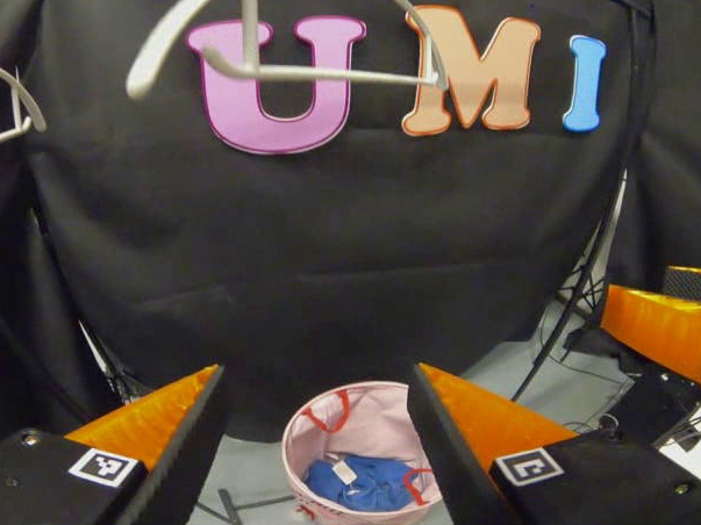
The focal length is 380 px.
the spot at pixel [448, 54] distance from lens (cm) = 55.4
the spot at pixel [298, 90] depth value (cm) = 53.8
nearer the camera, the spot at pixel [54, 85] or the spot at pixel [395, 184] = spot at pixel [54, 85]
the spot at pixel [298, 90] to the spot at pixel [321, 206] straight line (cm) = 24.3
